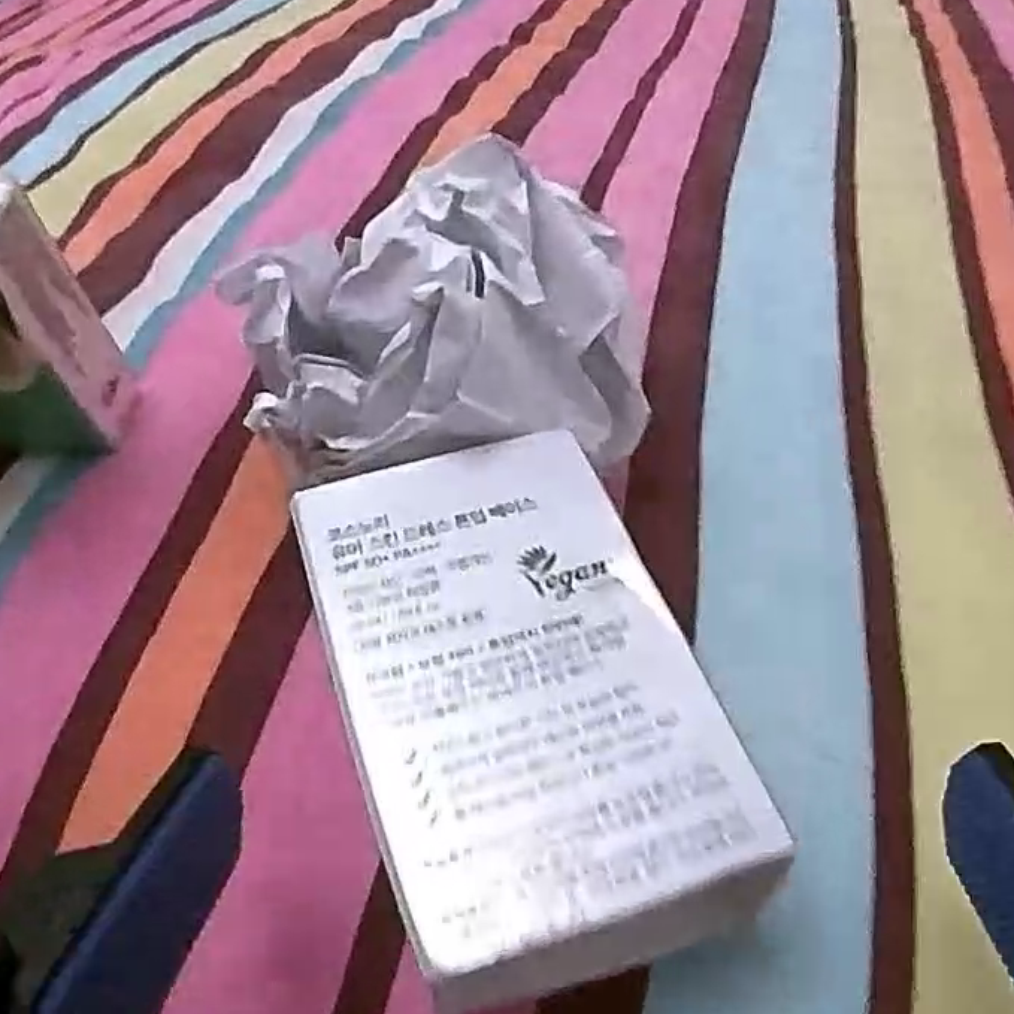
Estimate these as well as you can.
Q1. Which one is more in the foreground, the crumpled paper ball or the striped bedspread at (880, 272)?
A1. The crumpled paper ball.

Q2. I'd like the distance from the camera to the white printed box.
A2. 114 mm.

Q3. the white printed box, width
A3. 46 mm.

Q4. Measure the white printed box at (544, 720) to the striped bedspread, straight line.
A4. 180 mm.

